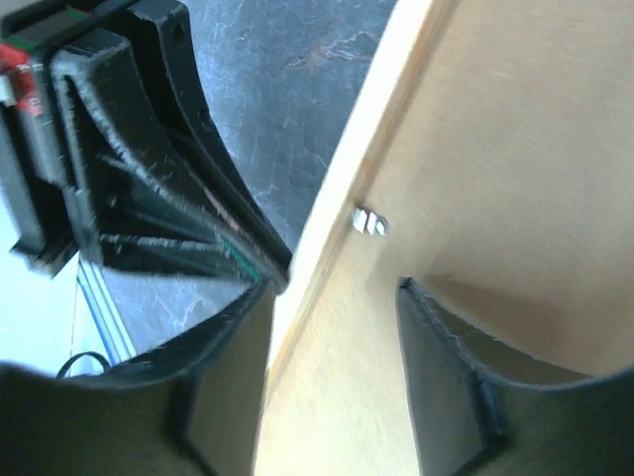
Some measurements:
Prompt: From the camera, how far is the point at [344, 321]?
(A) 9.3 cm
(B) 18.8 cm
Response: B

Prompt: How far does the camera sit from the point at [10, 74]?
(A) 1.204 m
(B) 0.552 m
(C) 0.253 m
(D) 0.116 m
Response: D

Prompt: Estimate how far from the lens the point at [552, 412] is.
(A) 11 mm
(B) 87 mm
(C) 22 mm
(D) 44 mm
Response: D

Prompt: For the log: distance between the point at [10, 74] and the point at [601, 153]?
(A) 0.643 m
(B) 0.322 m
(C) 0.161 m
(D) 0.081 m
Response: C

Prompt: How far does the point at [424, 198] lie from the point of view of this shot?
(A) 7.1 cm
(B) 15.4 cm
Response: B

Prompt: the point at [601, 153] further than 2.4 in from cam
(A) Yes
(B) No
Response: A

